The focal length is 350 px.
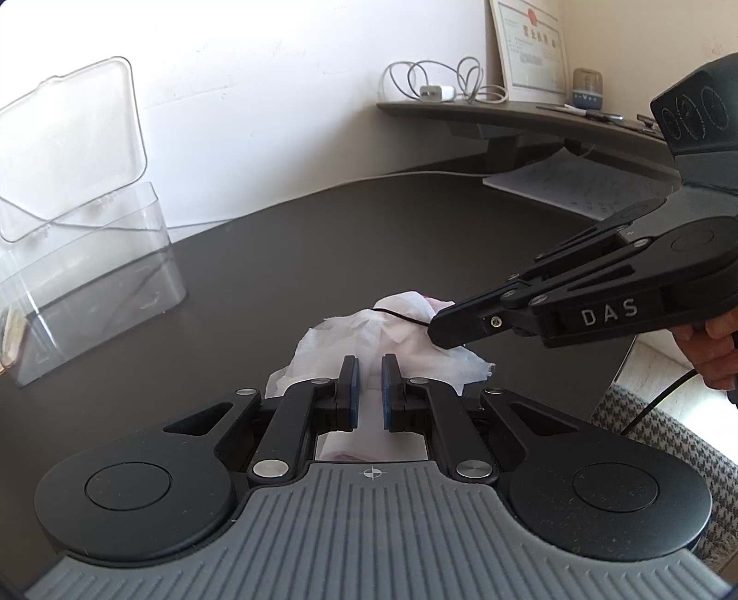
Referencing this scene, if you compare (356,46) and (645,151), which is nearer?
(645,151)

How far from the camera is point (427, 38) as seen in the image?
538 millimetres

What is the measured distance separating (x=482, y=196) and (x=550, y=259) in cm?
34.4

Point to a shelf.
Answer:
[461,107]

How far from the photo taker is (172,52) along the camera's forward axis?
310 mm

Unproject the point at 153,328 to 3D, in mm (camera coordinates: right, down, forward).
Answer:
(-202, 38, 263)

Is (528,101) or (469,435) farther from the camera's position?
(528,101)

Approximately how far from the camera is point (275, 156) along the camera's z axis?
0.477 metres

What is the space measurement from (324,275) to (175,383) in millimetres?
168

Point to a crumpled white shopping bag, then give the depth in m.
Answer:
(393, 333), 0.173 m

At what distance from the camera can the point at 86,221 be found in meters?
0.324

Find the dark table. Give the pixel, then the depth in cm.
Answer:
(414, 239), 37.4 cm

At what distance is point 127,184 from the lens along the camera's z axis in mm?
349

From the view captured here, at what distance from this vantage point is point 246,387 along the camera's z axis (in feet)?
0.686

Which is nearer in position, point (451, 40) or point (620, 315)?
point (620, 315)

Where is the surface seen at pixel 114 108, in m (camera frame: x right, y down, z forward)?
(-0.331, -0.227, 0.294)

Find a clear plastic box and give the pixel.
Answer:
(92,276)

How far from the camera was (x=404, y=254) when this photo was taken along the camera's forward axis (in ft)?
1.139

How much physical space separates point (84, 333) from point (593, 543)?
360mm

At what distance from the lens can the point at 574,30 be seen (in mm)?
725

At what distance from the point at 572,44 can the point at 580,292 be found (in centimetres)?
117.1
